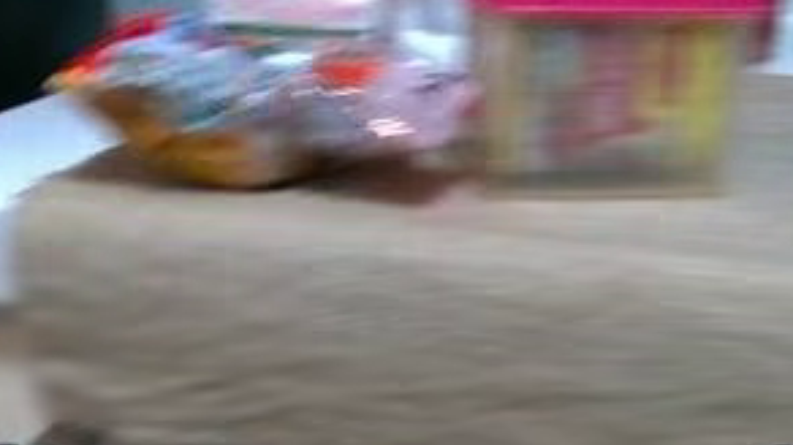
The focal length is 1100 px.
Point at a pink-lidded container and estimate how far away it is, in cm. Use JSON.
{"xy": [604, 66], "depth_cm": 34.4}
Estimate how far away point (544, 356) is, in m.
0.32
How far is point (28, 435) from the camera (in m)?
0.41
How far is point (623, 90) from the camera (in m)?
0.35
